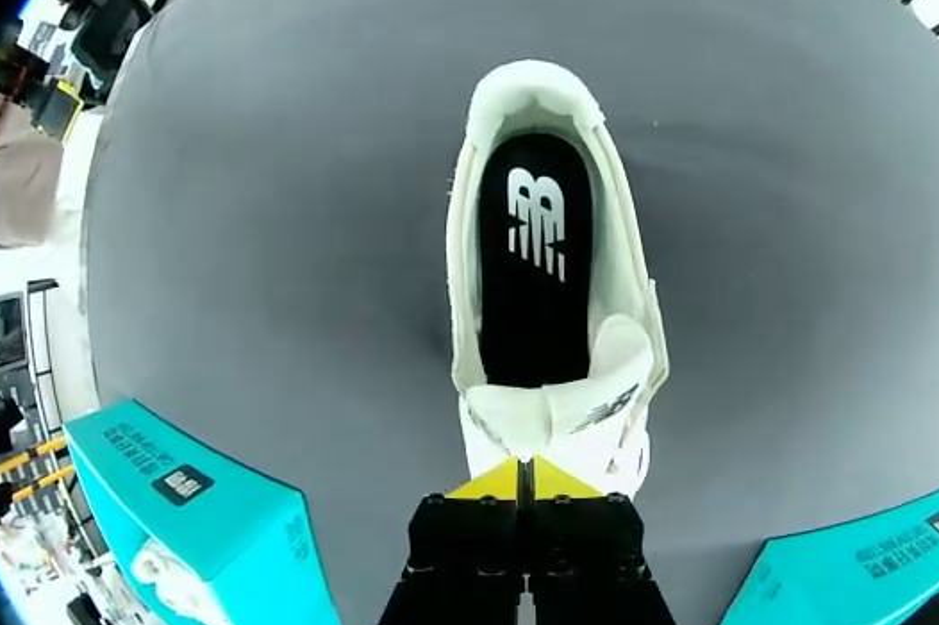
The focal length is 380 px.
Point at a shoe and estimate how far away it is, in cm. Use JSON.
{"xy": [559, 363], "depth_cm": 20.5}
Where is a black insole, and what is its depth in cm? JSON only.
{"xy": [536, 199], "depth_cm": 18.9}
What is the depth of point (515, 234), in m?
0.193
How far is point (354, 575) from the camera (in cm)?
27.6
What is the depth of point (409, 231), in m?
0.238
